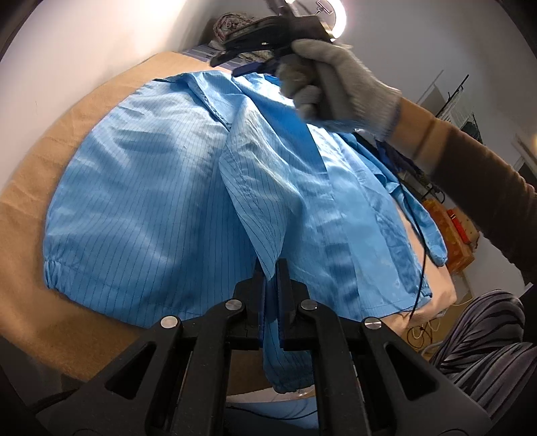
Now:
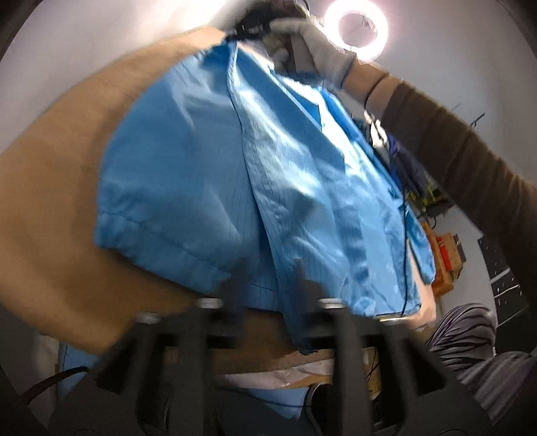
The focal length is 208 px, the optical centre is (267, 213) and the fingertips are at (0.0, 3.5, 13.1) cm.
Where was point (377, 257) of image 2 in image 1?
[366, 254]
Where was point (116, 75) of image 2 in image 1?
[64, 129]
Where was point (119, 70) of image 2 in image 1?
[66, 122]
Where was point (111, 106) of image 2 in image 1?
[59, 162]
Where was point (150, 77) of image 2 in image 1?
[93, 123]
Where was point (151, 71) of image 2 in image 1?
[95, 115]
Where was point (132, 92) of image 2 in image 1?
[77, 143]
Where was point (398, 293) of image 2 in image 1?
[401, 288]
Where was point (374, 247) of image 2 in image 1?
[362, 243]
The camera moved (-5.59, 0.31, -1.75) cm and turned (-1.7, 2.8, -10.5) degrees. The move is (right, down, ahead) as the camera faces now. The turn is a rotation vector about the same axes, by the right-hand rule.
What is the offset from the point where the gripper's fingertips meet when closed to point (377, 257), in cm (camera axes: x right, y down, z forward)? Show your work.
Same point in image 1: (366, 254)
Lens distortion: too large to triangulate
Depth ≈ 25.9 cm
Right of the camera ≈ 15.4 cm
Down from the camera ≈ 6.2 cm
Offset = (right, down, depth) − fingertips = (15.4, 6.2, 25.9) − (0.0, 3.5, 13.1) = (15.4, 2.7, 12.8) cm
Between the fingers? no
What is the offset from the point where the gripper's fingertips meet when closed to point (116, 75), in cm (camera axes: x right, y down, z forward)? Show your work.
Same point in image 1: (64, 129)
Lens distortion: too large to triangulate
Depth ≈ 13.0 cm
Right of the camera ≈ -15.0 cm
Down from the camera ≈ -13.7 cm
Offset = (right, down, depth) − fingertips = (-15.0, -13.7, 13.0) − (0.0, 3.5, 13.1) = (-15.0, -17.2, -0.1) cm
Between the fingers? no
